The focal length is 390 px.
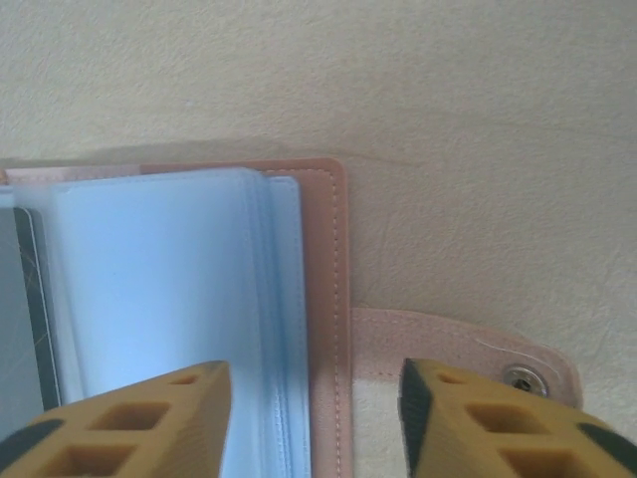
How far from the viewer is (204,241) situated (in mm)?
101

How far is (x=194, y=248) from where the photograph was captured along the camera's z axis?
0.101 m

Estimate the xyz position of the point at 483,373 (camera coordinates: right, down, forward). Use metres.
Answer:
(0.045, 0.037, 0.106)

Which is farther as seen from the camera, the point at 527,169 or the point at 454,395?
the point at 527,169

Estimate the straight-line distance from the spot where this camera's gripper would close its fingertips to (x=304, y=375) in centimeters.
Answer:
1.7

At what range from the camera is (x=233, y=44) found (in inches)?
4.14

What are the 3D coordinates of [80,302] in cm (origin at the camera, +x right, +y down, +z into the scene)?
(-6.8, 1.9, 11.2)

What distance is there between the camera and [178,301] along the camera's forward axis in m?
0.105

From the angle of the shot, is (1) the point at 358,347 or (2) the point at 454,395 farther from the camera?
(1) the point at 358,347

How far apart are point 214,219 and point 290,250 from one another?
0.069ft

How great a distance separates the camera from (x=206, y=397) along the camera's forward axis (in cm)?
7.6

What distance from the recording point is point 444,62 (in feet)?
0.323

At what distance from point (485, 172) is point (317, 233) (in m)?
0.047

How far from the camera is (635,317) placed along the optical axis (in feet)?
0.334

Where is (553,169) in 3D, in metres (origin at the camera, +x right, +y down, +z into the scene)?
(0.060, -0.017, 0.099)

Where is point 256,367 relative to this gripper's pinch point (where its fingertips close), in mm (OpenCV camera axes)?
(-17, 1, 11)

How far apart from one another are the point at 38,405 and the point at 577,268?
0.162 m

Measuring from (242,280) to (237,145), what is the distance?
0.123ft

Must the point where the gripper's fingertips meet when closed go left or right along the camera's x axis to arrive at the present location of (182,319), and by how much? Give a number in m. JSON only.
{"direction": "left", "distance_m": 0.037}

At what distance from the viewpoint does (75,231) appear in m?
0.107

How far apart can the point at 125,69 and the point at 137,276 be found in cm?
5.9

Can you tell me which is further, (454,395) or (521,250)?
(521,250)

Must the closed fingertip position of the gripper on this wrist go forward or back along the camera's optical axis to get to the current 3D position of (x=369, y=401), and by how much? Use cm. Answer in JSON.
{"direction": "forward", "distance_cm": 2.2}

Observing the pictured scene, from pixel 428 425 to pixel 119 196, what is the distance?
0.091 meters

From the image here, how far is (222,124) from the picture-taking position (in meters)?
0.109
